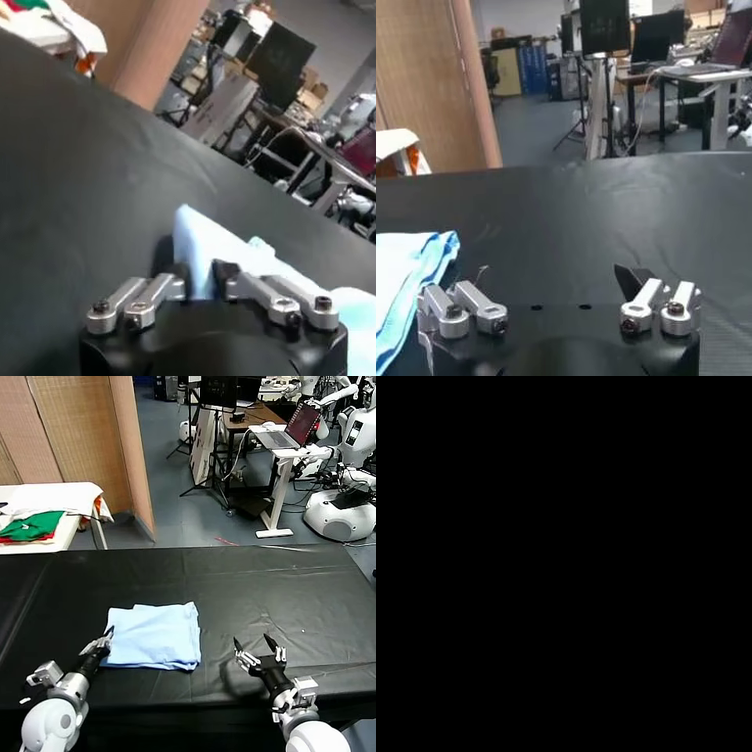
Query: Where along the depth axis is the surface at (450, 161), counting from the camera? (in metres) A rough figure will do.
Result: 2.0
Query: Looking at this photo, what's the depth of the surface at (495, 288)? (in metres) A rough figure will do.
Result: 0.3
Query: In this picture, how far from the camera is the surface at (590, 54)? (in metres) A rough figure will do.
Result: 2.2
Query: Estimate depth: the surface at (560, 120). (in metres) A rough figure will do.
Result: 4.7
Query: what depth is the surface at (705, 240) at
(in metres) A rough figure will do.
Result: 0.4
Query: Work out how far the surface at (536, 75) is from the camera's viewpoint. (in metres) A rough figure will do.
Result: 6.2
